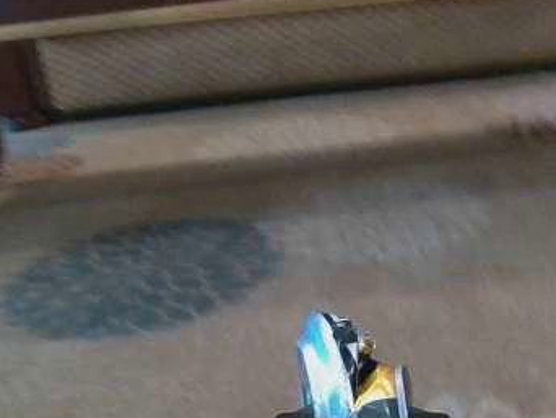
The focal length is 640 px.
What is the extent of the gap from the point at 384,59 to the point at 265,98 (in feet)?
1.196

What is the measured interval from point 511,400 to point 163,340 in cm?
36.3

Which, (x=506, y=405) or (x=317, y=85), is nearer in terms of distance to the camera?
(x=506, y=405)

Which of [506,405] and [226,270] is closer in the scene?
[506,405]

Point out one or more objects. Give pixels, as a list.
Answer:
- silvery wrapper [332, 373]

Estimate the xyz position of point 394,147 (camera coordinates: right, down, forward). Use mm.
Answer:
(239, -125, 1313)

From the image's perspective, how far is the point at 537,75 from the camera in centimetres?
188.8

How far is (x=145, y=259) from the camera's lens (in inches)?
35.72

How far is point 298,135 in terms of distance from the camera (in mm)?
1508

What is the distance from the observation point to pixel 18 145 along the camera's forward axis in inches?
69.01

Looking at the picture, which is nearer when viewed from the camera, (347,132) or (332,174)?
(332,174)

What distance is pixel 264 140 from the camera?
149.4cm

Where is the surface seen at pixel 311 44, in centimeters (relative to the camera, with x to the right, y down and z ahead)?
(9.7, -45.8, 185.0)

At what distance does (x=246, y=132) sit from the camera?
62.54 inches

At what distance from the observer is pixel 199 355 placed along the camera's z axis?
643 mm

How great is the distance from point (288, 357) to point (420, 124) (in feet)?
3.178

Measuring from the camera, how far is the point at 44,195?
1270mm

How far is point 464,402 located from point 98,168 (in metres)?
1.094
